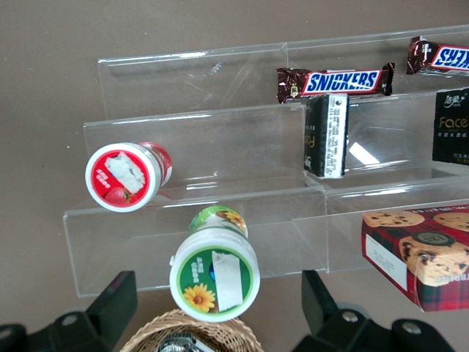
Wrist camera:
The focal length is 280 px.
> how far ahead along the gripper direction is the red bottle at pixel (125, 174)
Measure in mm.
Approx. 69mm
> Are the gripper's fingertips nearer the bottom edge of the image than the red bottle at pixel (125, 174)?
Yes
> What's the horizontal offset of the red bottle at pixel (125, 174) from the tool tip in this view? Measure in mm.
77mm left
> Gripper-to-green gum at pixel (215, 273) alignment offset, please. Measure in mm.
4mm left; 6mm down
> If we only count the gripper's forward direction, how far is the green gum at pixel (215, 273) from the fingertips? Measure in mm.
Approx. 11mm
